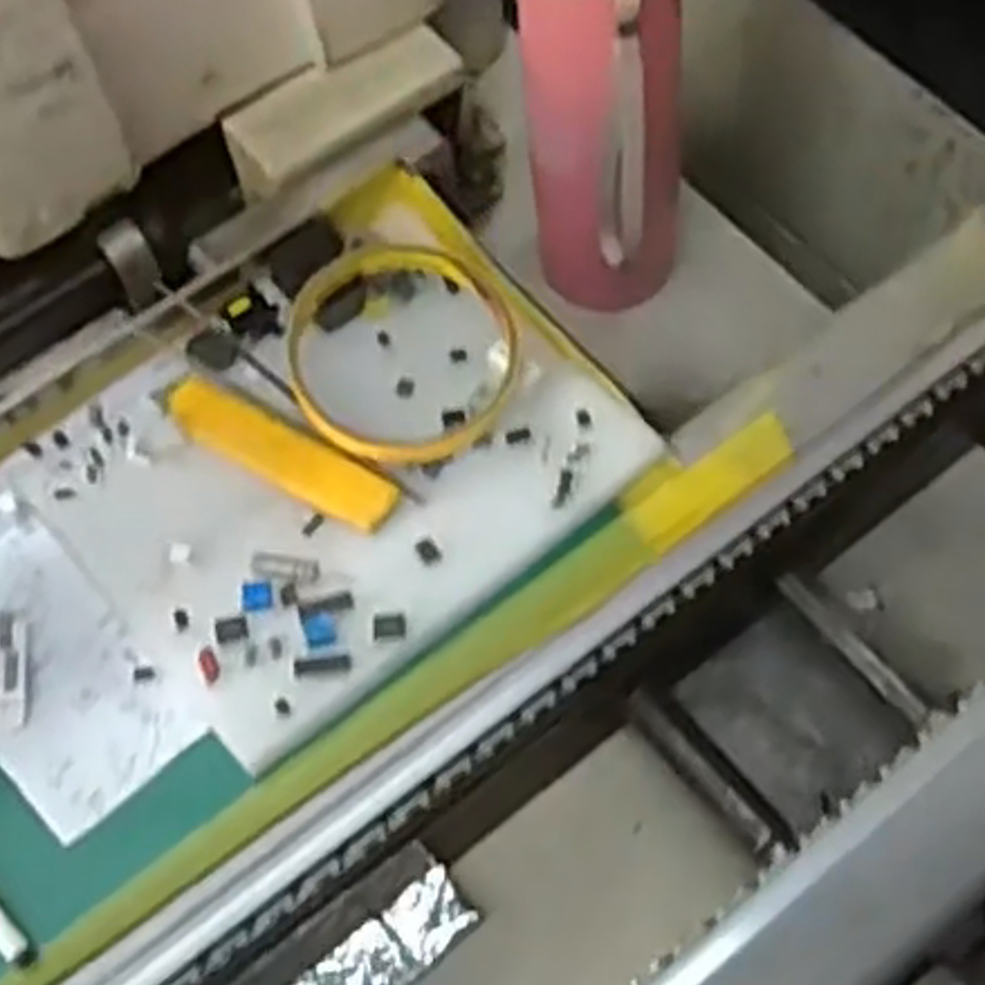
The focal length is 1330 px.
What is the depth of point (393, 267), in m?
0.482
